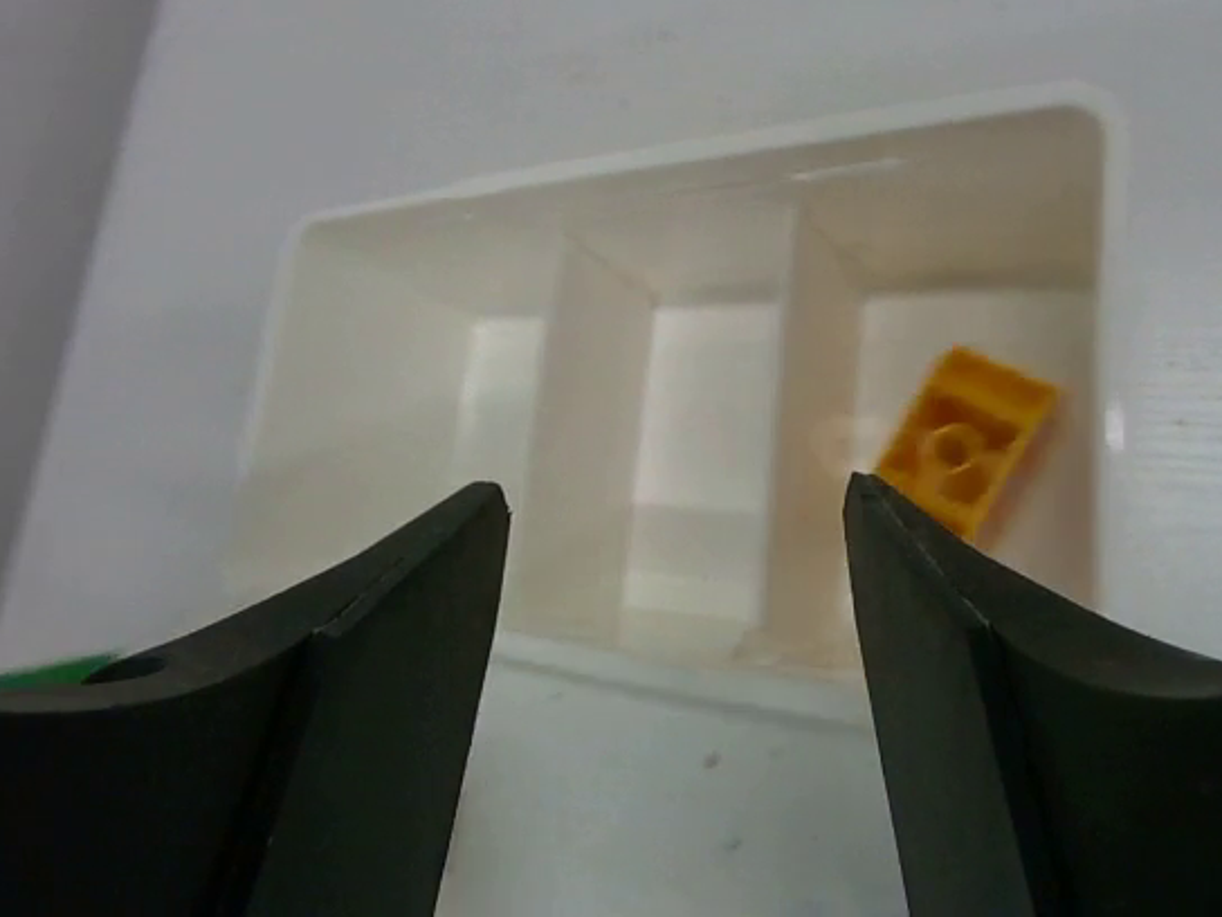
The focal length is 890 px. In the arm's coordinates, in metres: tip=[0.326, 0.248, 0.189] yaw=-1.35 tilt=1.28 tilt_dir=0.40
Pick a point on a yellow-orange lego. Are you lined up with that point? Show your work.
Yellow-orange lego: pixel (978, 416)
Spot straight below the gripper: (959, 595)
Gap right in the image ≈ 0.025 m
Gap up in the image ≈ 0.039 m
Image right, in the arm's axes = (cos(yaw), sin(yaw)) = (cos(-1.35), sin(-1.35)) = (0.219, -0.976)
Image up, in the arm's axes = (-sin(yaw), cos(yaw)) = (0.976, 0.219)
Move = gap right × image right + gap up × image up = 0.025 × (0.219, -0.976) + 0.039 × (0.976, 0.219) = (0.044, -0.016) m
Target = tip + move = (0.326, 0.248) + (0.044, -0.016) = (0.370, 0.232) m
Length of the move = √(0.044² + (-0.016)²) = 0.047 m
Lined up (within 0.02 m)? 0.047 ≥ 0.02, so no
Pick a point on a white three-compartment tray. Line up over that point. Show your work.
White three-compartment tray: pixel (663, 342)
Spot straight below the gripper: (959, 595)
Gap right in the image ≈ -0.100 m
Gap up in the image ≈ 0.102 m
Image right, in the arm's axes = (cos(yaw), sin(yaw)) = (cos(-1.35), sin(-1.35)) = (0.219, -0.976)
Image up, in the arm's axes = (-sin(yaw), cos(yaw)) = (0.976, 0.219)
Move = gap right × image right + gap up × image up = -0.100 × (0.219, -0.976) + 0.102 × (0.976, 0.219) = (0.078, 0.120) m
Target = tip + move = (0.326, 0.248) + (0.078, 0.120) = (0.404, 0.368) m
Length of the move = √(0.078² + 0.120²) = 0.143 m
Lined up already (within 0.02 m)? 0.143 ≥ 0.02, so no
